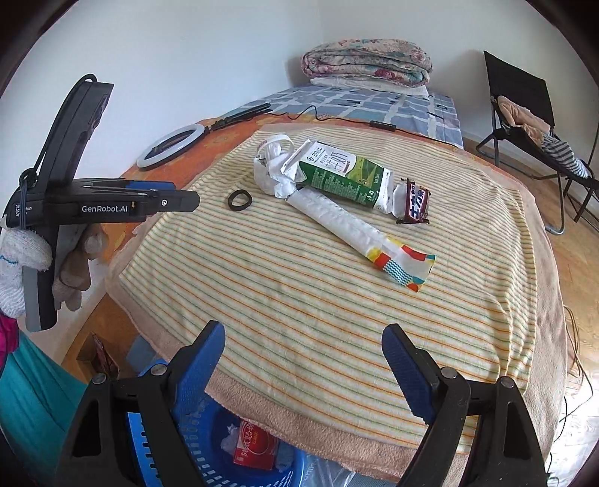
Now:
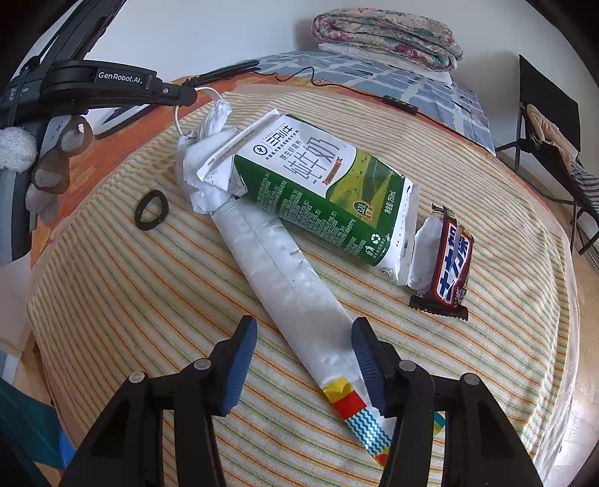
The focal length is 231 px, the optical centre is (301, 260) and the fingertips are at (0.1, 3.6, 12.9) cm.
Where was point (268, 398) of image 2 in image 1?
[334, 267]
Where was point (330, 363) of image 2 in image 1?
[366, 243]
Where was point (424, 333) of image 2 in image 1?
[408, 236]
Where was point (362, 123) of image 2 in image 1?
[357, 143]
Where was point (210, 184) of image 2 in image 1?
[287, 176]
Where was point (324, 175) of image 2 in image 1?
[342, 169]
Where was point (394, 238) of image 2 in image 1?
[381, 193]
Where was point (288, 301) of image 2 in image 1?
[340, 222]
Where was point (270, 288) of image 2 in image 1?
[330, 219]
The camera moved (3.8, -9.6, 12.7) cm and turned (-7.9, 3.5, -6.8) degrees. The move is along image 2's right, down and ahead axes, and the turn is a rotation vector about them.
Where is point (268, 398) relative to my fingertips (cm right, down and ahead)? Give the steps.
Match in image 1: (334, 267)
Lens distortion: too large to triangulate
Depth by eye: about 10.8 cm
Right of the camera: about -1.8 cm
Down from the camera: about 7.5 cm
From the fingertips = (right, down, depth) - fingertips = (-1.8, 7.5, 10.8) - (0.1, 3.6, 12.9) = (-1.9, 3.9, -2.1) cm
Would the fingertips close on that exact spot? no
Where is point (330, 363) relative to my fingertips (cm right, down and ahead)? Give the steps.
Match in image 1: (366, 243)
Lens distortion: small
With the camera's turn undone = (366, 243) rotated by (7.9, -3.5, 6.8) degrees = (355, 218)
Shift in y = 218 - 363 = -145 px
Pixels from centre = 218 - 260 = -42 px
Depth = (focal length * move down - pixels from centre * move ahead) / shift = (231 * (-9.6) - (-42) * 12.7) / (-145) = (-2217.6 - (-533.4)) / (-145) = -1684.2 / (-145) = 11.6 cm
Right of the camera: about 1.6 cm
Down from the camera: about 5.7 cm
From the fingertips = (right, down, depth) - fingertips = (1.6, 5.7, 11.6) - (0.1, 3.6, 12.9) = (1.5, 2.1, -1.3) cm
Would the fingertips close on that exact spot? maybe
